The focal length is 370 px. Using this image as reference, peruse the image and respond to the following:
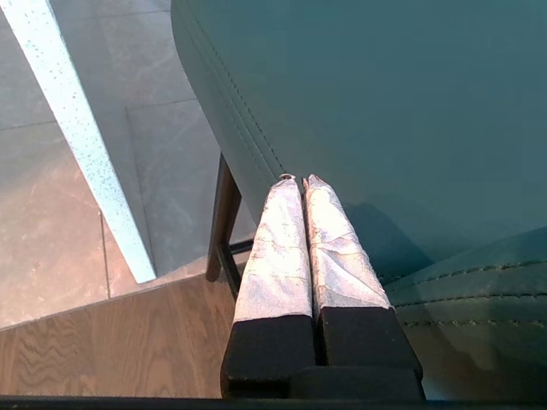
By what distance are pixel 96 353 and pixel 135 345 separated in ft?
0.229

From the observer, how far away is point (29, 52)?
0.327 metres

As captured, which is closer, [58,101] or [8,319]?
[58,101]

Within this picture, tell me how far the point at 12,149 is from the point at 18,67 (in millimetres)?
409

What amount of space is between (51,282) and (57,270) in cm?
2.9

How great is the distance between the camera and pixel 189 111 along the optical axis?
116.2cm

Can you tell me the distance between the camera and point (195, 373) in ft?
2.232

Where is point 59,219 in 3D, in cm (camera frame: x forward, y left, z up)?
(86.2, 50.6, -3.4)

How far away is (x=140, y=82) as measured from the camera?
1232mm

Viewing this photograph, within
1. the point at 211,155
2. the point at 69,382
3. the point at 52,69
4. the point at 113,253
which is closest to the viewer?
the point at 52,69

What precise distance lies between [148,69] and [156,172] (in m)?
0.503

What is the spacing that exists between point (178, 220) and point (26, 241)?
336 mm

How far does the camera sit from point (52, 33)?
323 millimetres

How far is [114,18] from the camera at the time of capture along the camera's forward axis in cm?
150.2

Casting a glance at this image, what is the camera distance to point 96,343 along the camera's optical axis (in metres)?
0.692

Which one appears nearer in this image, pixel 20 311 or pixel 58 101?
pixel 58 101

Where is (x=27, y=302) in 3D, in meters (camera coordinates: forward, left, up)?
(0.726, 0.495, -0.195)

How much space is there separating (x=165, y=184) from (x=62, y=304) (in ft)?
1.227

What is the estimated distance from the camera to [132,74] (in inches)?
49.45

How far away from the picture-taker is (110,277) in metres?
0.785

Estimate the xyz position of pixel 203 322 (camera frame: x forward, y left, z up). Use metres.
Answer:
(0.745, 0.142, -0.237)

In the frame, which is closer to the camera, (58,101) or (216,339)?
(58,101)

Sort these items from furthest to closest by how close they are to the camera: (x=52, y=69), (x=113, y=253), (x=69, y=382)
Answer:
(x=113, y=253) > (x=69, y=382) > (x=52, y=69)
